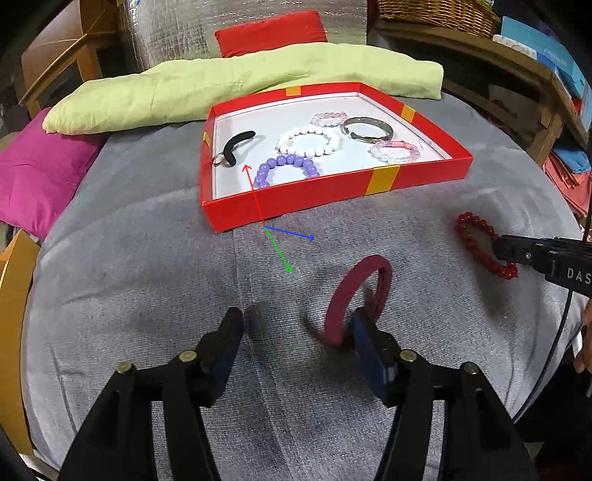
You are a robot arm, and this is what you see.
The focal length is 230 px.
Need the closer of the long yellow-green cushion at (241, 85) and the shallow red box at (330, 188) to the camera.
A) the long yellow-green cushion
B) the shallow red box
B
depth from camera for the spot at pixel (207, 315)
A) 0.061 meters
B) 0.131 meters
B
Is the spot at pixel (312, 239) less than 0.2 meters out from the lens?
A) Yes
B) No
A
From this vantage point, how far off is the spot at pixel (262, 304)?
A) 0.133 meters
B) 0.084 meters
A
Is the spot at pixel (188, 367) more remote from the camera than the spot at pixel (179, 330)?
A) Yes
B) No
B
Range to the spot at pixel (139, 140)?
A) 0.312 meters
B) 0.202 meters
A
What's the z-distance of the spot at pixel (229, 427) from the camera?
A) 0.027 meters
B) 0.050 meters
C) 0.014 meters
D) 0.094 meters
D
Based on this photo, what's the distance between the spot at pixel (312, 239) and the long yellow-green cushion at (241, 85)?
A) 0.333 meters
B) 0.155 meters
A
